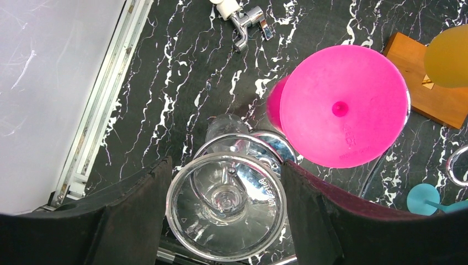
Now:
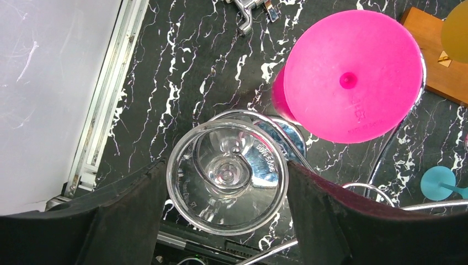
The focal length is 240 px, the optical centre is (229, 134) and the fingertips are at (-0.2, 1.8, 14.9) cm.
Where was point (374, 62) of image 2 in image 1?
[364, 93]
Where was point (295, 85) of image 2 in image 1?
[290, 113]
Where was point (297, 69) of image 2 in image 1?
[293, 97]
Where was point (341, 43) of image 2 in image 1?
[334, 74]
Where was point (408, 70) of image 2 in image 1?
[395, 102]
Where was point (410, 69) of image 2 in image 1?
[397, 101]
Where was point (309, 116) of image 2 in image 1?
[303, 141]
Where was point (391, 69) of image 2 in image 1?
[379, 100]
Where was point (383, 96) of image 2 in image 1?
[372, 125]
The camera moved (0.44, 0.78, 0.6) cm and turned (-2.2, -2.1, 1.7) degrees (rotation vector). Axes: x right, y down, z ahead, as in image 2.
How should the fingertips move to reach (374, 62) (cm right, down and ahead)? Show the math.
Match in image 1: (364, 93)
Lens distortion: small
Without the rotation = (364, 93) rotated by (2.2, 2.1, -1.7) degrees = (375, 78)
Shift in y = 78 - 62 = 16 px
Pixels from centre = 78 - 134 = -56 px
Depth = (focal length * move down - pixels from centre * move ahead) / shift = (240 * 0.78 - (-56) * 0.6) / 16 = (187.2 - (-33.6)) / 16 = 220.8 / 16 = 13.8 cm
Right of the camera: about 8.5 cm
Down from the camera: about -4.2 cm
From the fingertips = (right, down, depth) - fingertips = (8.5, -4.2, 13.8) - (-0.2, 1.8, 14.9) = (8.7, -6.0, -1.1) cm
Would the fingertips close on that exact spot? no
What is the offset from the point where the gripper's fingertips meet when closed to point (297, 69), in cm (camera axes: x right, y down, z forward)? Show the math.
Match in image 1: (293, 97)
Lens distortion: small
Without the rotation = (293, 97) rotated by (2.2, 2.1, -1.7) degrees = (302, 85)
Shift in y = 85 - 69 = 16 px
Pixels from centre = 85 - 134 = -49 px
Depth = (focal length * move down - pixels from centre * move ahead) / shift = (240 * 0.78 - (-49) * 0.6) / 16 = (187.2 - (-29.4)) / 16 = 216.6 / 16 = 13.5 cm
Right of the camera = (x - centre x) * depth / focal length = (297 - 229) * 13.5 / 240 = 3.8 cm
Down from the camera = (y - centre y) * depth / focal length = (69 - 134) * 13.5 / 240 = -3.7 cm
From the fingertips = (right, down, depth) - fingertips = (3.8, -3.7, 13.5) - (-0.2, 1.8, 14.9) = (4.0, -5.5, -1.4) cm
Would the fingertips close on that exact spot? no
